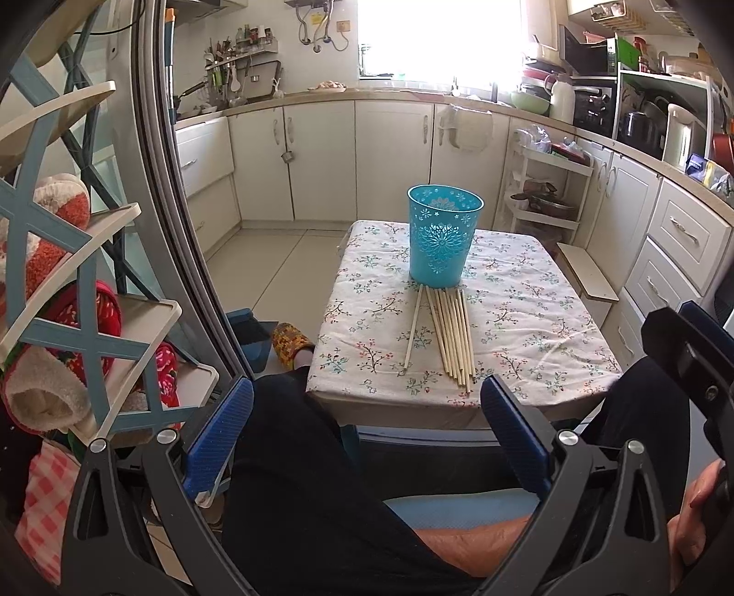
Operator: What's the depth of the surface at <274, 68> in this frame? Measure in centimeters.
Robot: Looks like 131.2 cm.
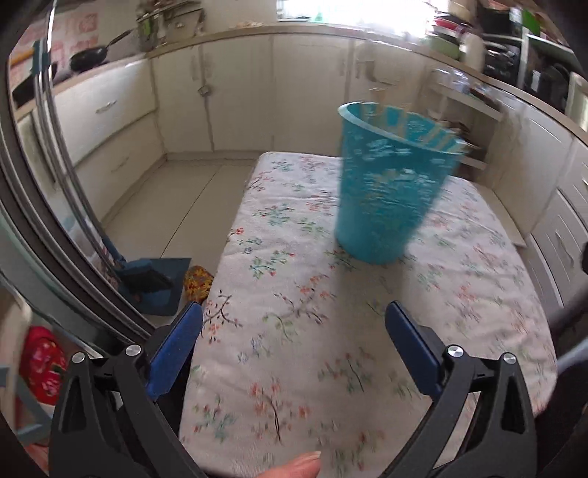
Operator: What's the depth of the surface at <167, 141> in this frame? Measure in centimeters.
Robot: Looks like 118.8 cm.
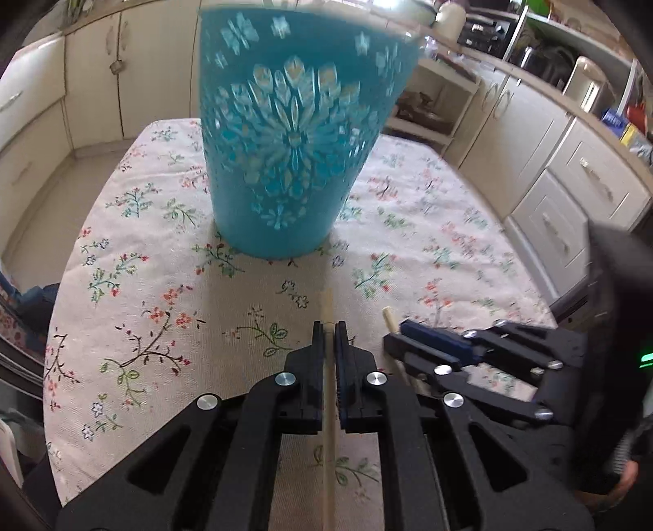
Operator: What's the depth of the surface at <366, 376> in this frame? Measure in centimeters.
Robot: Looks like 8.0 cm.
